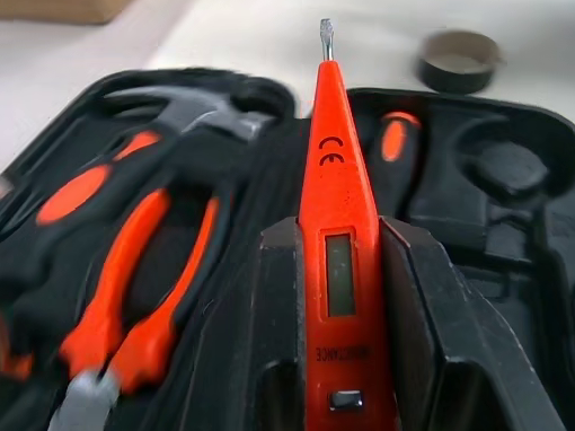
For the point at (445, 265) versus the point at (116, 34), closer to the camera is the point at (445, 265).
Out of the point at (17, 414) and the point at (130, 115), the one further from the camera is the point at (130, 115).
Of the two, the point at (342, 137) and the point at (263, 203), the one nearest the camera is the point at (342, 137).
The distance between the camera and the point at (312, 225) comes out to 9 cm.
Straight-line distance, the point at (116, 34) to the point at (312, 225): 35 cm.
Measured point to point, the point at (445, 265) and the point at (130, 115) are 24 cm apart.
